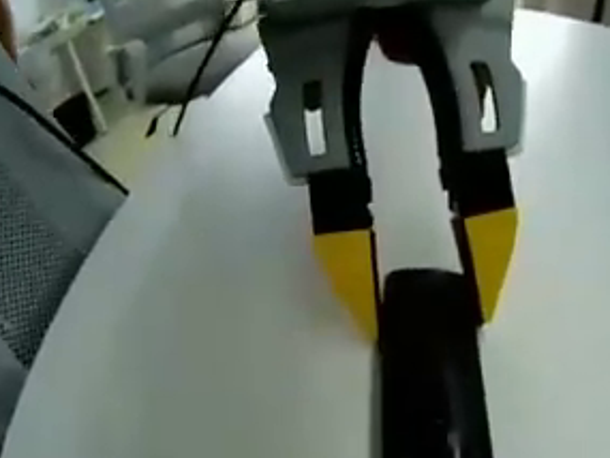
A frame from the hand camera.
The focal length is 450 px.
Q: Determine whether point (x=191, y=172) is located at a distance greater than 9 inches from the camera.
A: Yes.
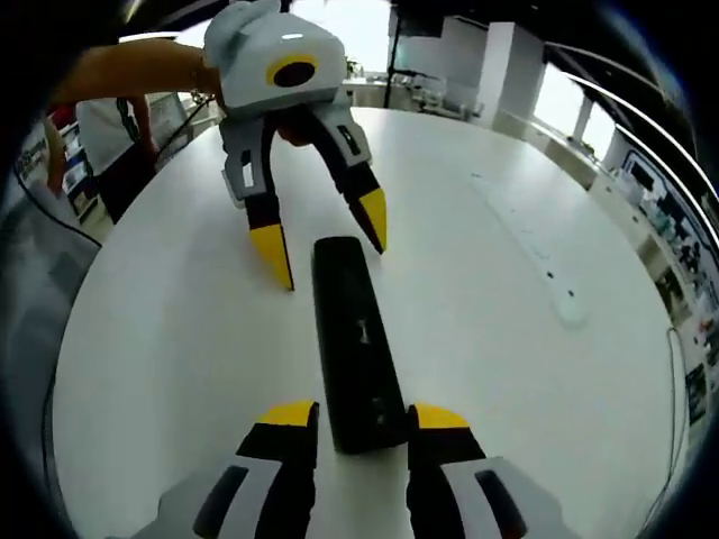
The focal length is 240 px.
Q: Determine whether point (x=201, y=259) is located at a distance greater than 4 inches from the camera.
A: Yes.
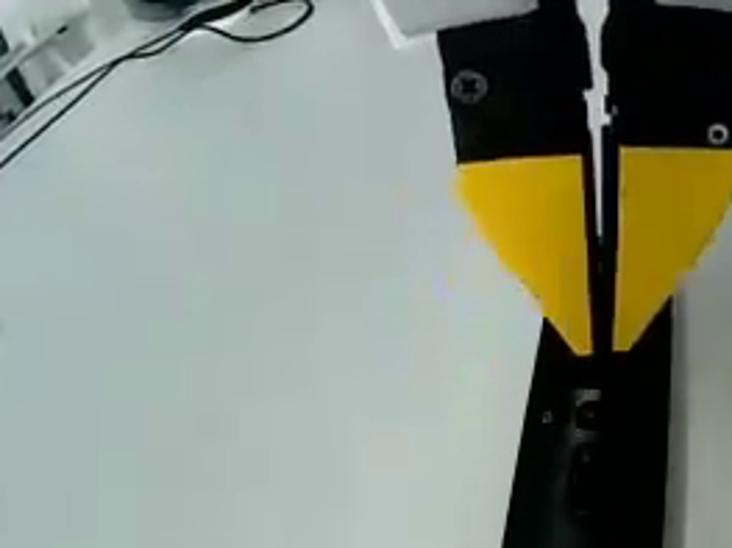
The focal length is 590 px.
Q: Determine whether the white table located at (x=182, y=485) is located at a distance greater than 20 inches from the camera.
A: No.
